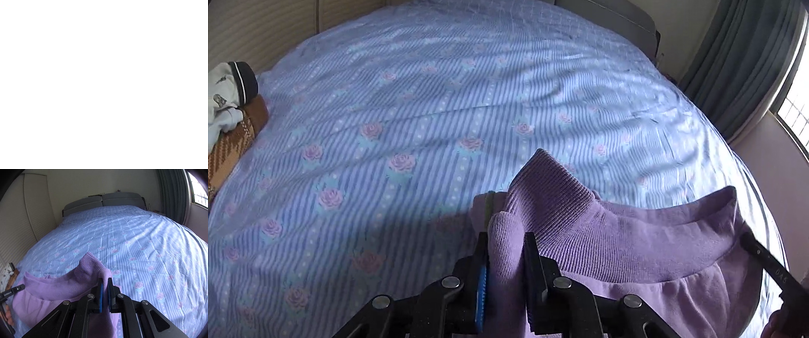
Of the bed near (130, 241) and the surface at (52, 278), which sits deeper in the scene?
a) the bed near (130, 241)
b) the surface at (52, 278)
a)

From where this photo was taken, how far away is the grey headboard near (104, 201)?
a) 67.2 centimeters
b) 135.8 centimeters
b)

Depth reading at the surface at (80, 243)?
a) 23.8 centimeters
b) 36.4 centimeters
b)

What's the camera depth reading for the surface at (164, 273)?
a) 9.2 centimeters
b) 4.6 centimeters
c) 18.2 centimeters
c)

Range to the surface at (109, 300)?
a) 4.1 centimeters
b) 2.4 centimeters
c) 7.2 centimeters
d) 1.4 centimeters
c)

Pick the nearer of the surface at (113, 280) and the surface at (162, 241).
a) the surface at (113, 280)
b) the surface at (162, 241)
a)

Let me know the depth of the surface at (150, 244).
a) 28.1 centimeters
b) 42.5 centimeters
a)

Let me check the distance from the grey headboard near (104, 201) to the bed near (130, 241).
a) 153.4 centimeters
b) 327.5 centimeters
c) 224.1 centimeters
a)

